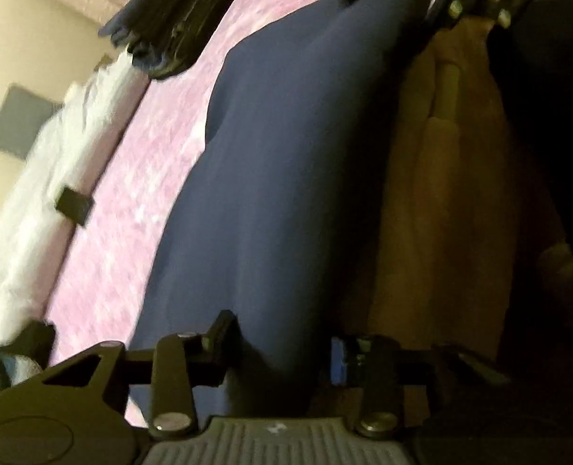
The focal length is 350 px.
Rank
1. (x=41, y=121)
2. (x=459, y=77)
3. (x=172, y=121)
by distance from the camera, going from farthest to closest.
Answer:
(x=41, y=121), (x=172, y=121), (x=459, y=77)

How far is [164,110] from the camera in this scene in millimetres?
650

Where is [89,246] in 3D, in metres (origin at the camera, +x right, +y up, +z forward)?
(-0.394, -0.027, 0.630)

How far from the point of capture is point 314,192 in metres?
0.13

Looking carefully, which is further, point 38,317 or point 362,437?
point 38,317

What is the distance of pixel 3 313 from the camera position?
0.72 metres

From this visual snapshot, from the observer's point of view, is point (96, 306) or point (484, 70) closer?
point (484, 70)

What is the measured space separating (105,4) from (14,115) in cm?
81.7

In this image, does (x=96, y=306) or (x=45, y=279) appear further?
(x=45, y=279)

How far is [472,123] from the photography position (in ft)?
0.59

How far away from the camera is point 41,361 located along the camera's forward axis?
556mm

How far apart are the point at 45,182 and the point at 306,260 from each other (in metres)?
1.31

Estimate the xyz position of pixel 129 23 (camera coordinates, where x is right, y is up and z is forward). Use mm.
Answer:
(-332, 451, 605)

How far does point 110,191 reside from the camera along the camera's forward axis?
2.273 ft

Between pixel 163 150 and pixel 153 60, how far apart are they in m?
0.35

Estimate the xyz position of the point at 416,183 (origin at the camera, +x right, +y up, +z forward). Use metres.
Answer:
(0.062, 0.024, 0.161)

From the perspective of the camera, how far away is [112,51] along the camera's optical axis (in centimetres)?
184.6

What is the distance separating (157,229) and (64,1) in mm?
2171

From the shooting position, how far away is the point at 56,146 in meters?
1.15

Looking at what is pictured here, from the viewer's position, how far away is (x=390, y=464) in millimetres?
48

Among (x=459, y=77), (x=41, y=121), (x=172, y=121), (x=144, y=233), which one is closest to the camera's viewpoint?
(x=459, y=77)

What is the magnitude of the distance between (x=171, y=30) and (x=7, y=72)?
5.324 ft

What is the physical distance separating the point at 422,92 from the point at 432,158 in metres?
0.04
